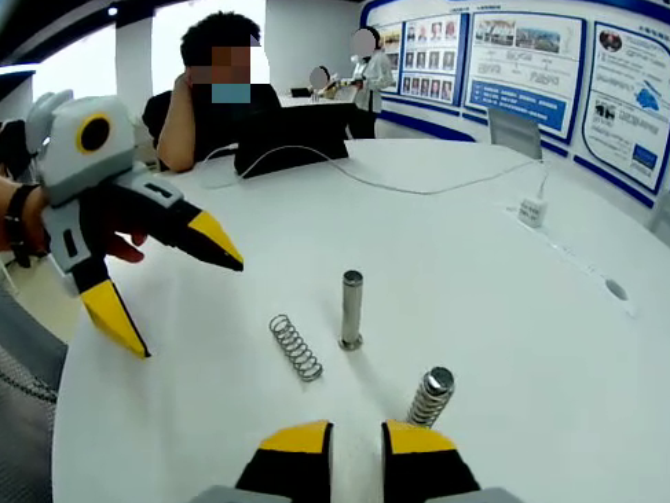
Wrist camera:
Operator: Work out how far the sprung pin at <431, 395> is from the camera's viewpoint.
1) 0.026 metres
2) 0.052 metres
3) 0.104 metres
Robot: 3) 0.104 metres
Operator: Report the point-to-point distance between point <138, 136> and point <293, 194>.
1) 36.515 metres
2) 9.005 metres
3) 18.133 metres
4) 4.472 metres
Robot: 4) 4.472 metres
Operator: How much larger is the depth of point <153, 239> than that of point <368, 353>?
1) 0.414 metres
2) 0.080 metres
3) 0.239 metres
4) 0.138 metres
Robot: 4) 0.138 metres
Operator: Depth check: which is nearer the camera, point <138, 136> or point <227, 190>?
1) point <138, 136>
2) point <227, 190>
Robot: 2) point <227, 190>
Operator: From where this photo was taken, how far away is point <420, 417>?
1) 0.506 metres
2) 0.245 metres
3) 1.045 metres
4) 0.119 metres
Robot: 4) 0.119 metres
Operator: What is the distance between the camera and point <293, 194>?
1) 0.193 metres
2) 0.089 metres
3) 0.418 metres
4) 0.907 metres
Robot: 3) 0.418 metres
Operator: Estimate the distance between the camera and point <310, 276>.
1) 0.255 metres
2) 0.075 metres
3) 0.138 metres
Robot: 1) 0.255 metres
